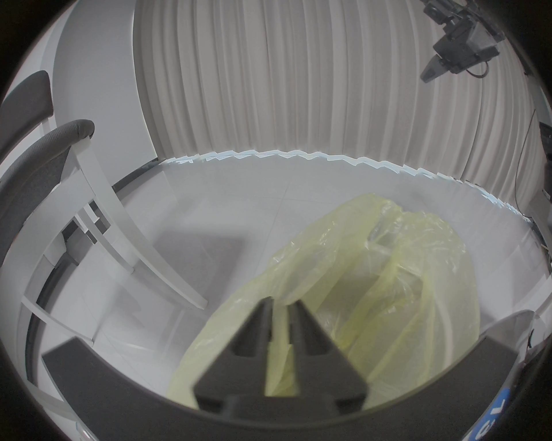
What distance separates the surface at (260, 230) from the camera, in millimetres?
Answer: 550 millimetres
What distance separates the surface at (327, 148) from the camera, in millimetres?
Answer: 1098 millimetres
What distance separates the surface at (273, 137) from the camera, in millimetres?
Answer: 1173 millimetres
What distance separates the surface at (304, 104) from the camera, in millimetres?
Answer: 922 millimetres
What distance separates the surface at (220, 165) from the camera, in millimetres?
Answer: 1158 millimetres
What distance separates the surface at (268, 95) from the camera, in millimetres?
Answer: 947 millimetres
